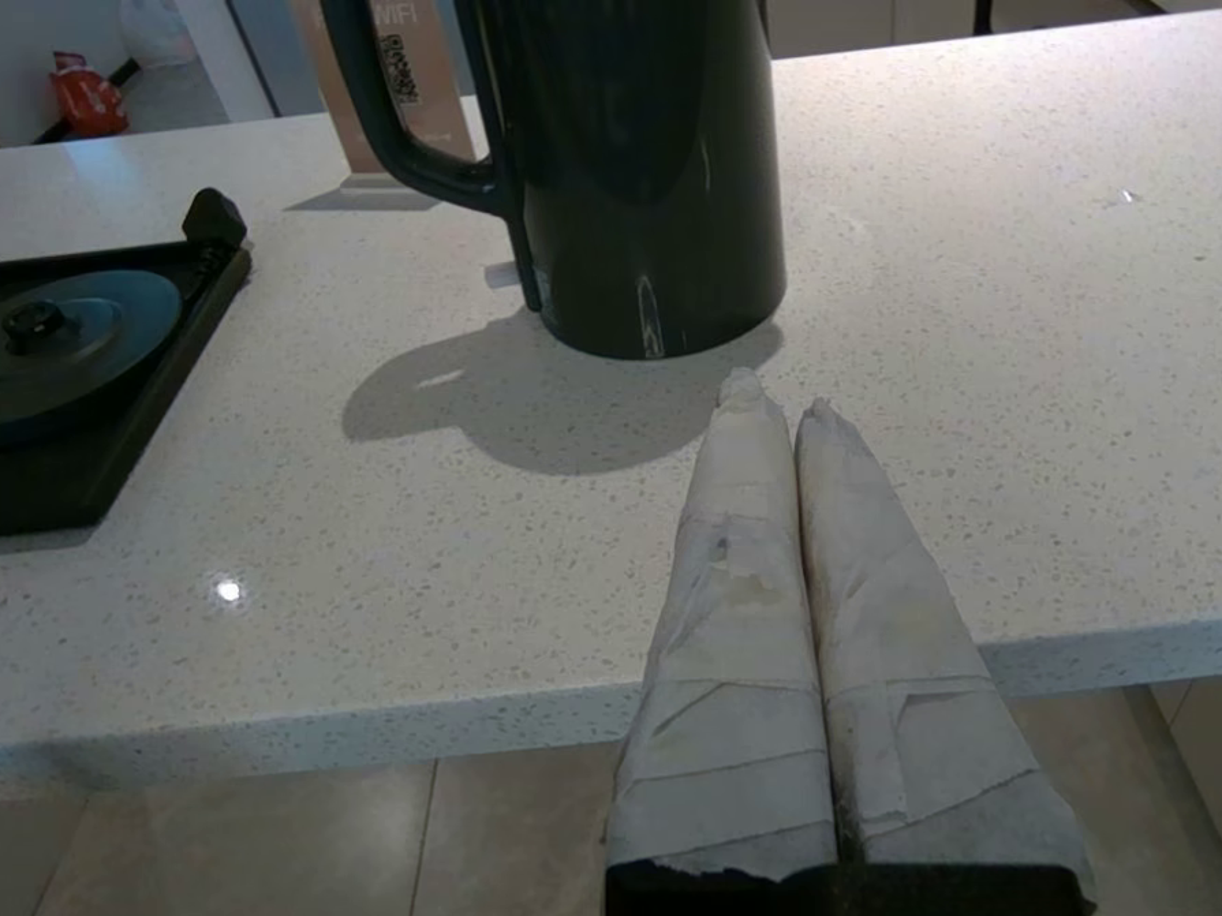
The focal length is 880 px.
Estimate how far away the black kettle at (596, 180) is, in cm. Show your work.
Actual size ≈ 18.1 cm
Edges: (396, 180), (778, 180)
Size in the image = 778 - 396 = 382 px
Depth = focal length * actual size / size in the image = 880 * 18.1 / 382 = 41.7 cm
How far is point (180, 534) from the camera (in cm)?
38.6
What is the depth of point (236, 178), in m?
0.648
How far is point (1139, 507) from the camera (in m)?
0.353
